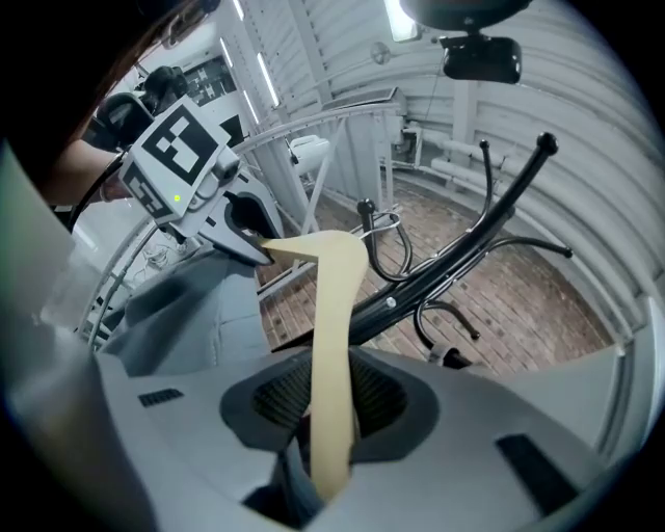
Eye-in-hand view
What's the camera depth reading for the spot at pixel column 223, row 148 (mm)? No need to be exact. Spell it out.
=> One hundred nineteen millimetres
How far is the spot at pixel column 303, row 127 from where the picture was taken (mm)? No need to be exact. Spell it out.
=> Four hundred twelve millimetres
How far is it from the spot at pixel column 303, row 127 over to the spot at pixel column 425, row 251 (mm)? No need to be exact. Spell it out.
=> Eight hundred eight millimetres
